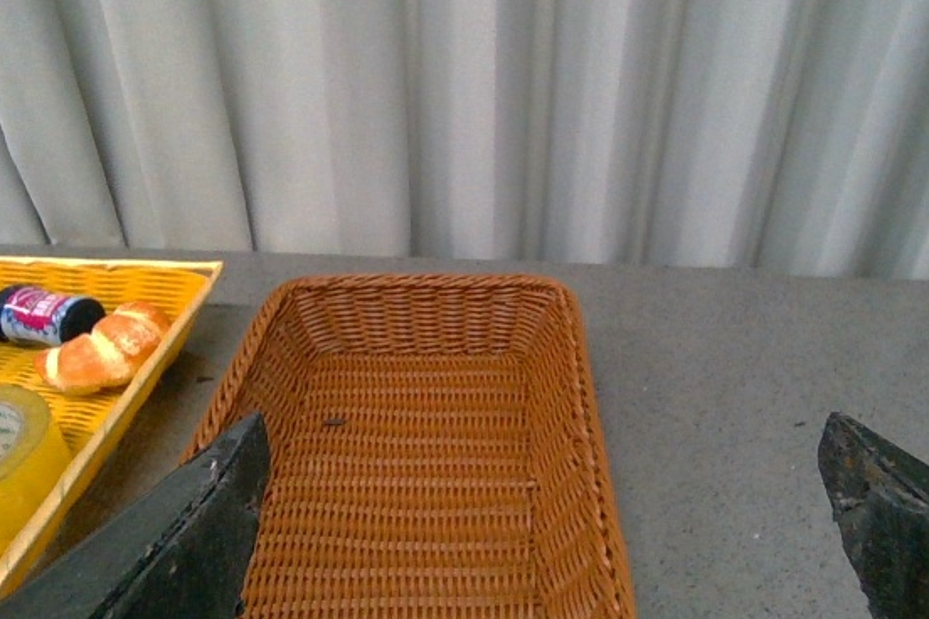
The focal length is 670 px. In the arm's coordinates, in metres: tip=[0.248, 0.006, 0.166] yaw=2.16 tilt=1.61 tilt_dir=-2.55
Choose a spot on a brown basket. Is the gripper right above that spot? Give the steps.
Brown basket: at (438, 535)
Spot straight below the gripper: below the image
Error right in the image: about -0.035 m
Error up in the image: about 0.205 m
Image right, in the arm's axes = (cos(yaw), sin(yaw)) = (cos(2.16), sin(2.16)) = (-0.556, 0.831)
Image up, in the arm's axes = (-sin(yaw), cos(yaw)) = (-0.831, -0.556)
Move = error right * image right + error up * image up = -0.035 * (-0.556, 0.831) + 0.205 * (-0.831, -0.556) = (-0.151, -0.143) m
Goal = tip + move = (0.248, 0.006) + (-0.151, -0.143) = (0.097, -0.137) m
Distance to move = sqrt((-0.151)^2 + (-0.143)^2) = 0.208 m
Lined up (within 0.02 m)? 0.208 >= 0.02, so no
